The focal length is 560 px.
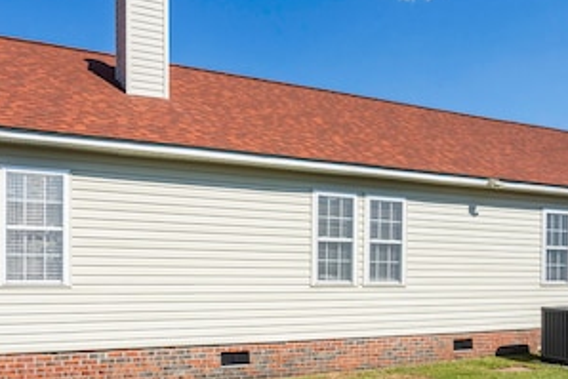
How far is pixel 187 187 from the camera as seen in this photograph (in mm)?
8770

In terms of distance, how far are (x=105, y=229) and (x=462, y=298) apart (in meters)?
7.04

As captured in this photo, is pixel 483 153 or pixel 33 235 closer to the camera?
pixel 33 235

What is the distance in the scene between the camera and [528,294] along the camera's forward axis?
477 inches

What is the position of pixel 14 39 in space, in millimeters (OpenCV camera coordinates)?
(-5158, -2822, 10898)

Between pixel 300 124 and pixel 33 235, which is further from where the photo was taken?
pixel 300 124

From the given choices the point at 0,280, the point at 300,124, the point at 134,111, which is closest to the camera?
the point at 0,280

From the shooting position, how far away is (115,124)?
8.48 metres

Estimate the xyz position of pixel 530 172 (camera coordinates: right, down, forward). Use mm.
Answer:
(5298, -308, 12629)

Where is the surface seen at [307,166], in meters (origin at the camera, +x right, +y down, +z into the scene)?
(0.37, -0.34, 9.55)

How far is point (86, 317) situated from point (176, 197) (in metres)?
2.24

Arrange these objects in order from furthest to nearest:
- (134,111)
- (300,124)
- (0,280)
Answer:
(300,124) > (134,111) > (0,280)

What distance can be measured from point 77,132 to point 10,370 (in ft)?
11.1

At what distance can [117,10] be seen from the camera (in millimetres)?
10551

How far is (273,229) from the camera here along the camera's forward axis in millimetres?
9425

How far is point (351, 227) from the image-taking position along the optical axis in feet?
33.5

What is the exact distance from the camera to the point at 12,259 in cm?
743

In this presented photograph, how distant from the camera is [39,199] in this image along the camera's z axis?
7.72 m

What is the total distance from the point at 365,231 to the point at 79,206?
4.99 meters

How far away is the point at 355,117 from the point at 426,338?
5.17 meters

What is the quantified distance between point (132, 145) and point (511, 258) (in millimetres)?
8150

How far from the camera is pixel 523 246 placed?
12.1 m

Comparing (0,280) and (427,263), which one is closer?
(0,280)
